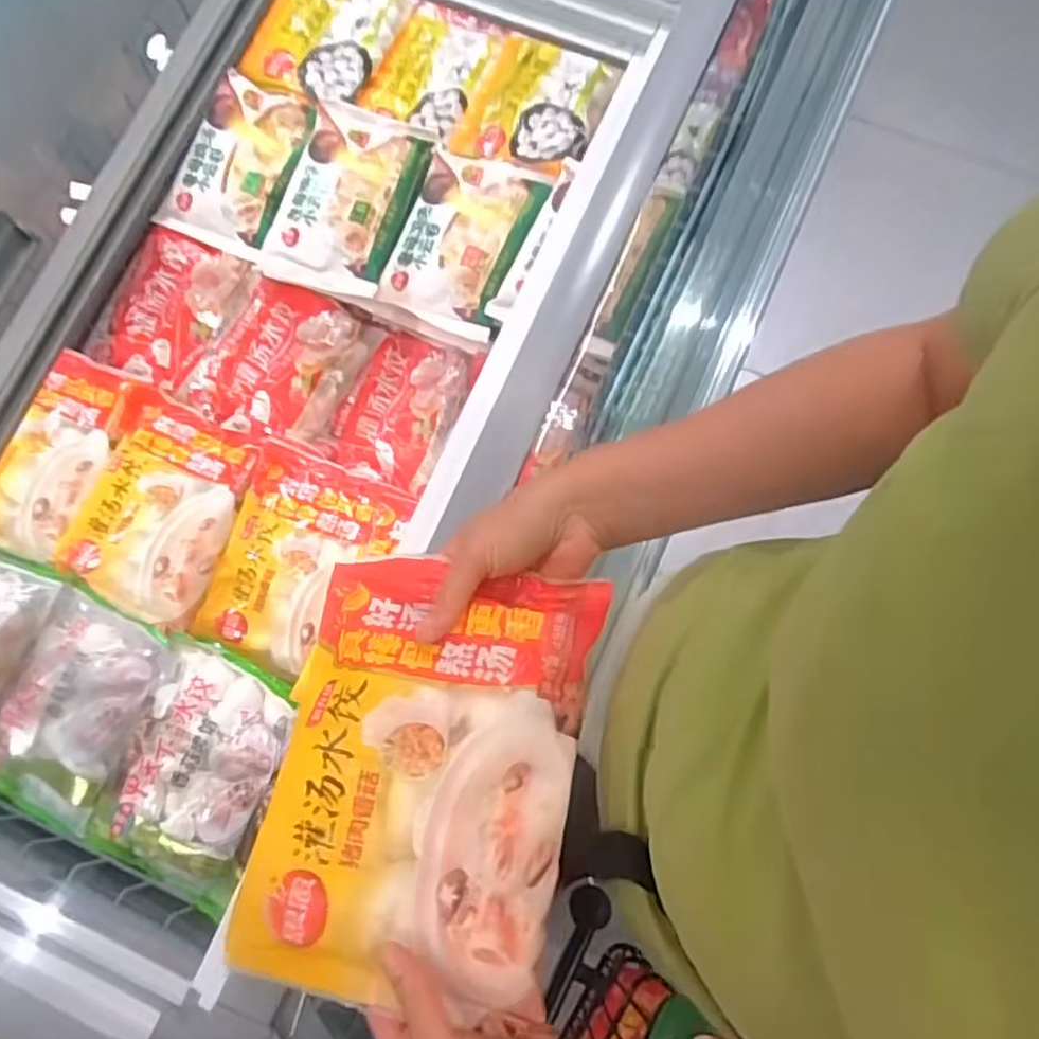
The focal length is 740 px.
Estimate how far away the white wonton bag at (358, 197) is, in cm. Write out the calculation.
Edge pixels: (387, 116), (322, 277)
Real span: about 21.6 cm
Span in pixels = sqrt((387 - 322)^2 + (277 - 116)^2) = 174 px
Distance from the camera = focal length * real span / span in pixels = 740 * 21.6 / 174 = 91.9 cm
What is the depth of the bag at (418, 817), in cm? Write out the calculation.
Edge pixels: (436, 559), (352, 1006)
Real span: about 25.4 cm
Span in pixels = sqrt((436 - 352)^2 + (1006 - 559)^2) = 455 px
Distance from the camera = focal length * real span / span in pixels = 740 * 25.4 / 455 = 41.3 cm
